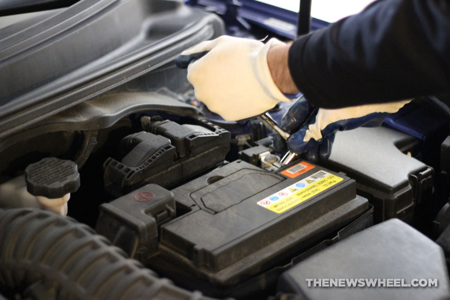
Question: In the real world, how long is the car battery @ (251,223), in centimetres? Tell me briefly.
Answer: The true length of the car battery @ (251,223), not its pixel size, is 24.3 centimeters.

